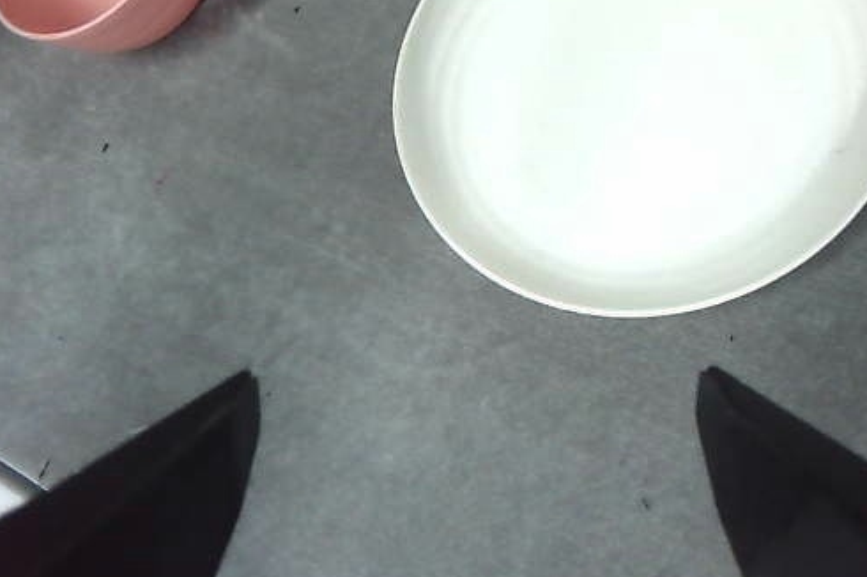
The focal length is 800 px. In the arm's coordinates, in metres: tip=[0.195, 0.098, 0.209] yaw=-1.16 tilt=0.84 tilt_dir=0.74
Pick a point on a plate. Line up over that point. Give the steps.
Plate: at (657, 84)
Spot straight below the gripper: (653, 491)
Error right in the image ≈ 0.016 m
Error up in the image ≈ 0.162 m
Image right, in the arm's axes = (cos(yaw), sin(yaw)) = (cos(-1.16), sin(-1.16)) = (0.399, -0.917)
Image up, in the arm's axes = (-sin(yaw), cos(yaw)) = (0.917, 0.399)
Move = error right · image right + error up · image up = 0.016 · (0.399, -0.917) + 0.162 · (0.917, 0.399) = (0.155, 0.050) m
Target = tip + move = (0.195, 0.098) + (0.155, 0.050) = (0.350, 0.148) m
Distance to move = √(0.155² + 0.050²) = 0.163 m
Lined up already (within 0.02 m)? 0.163 ≥ 0.02, so no
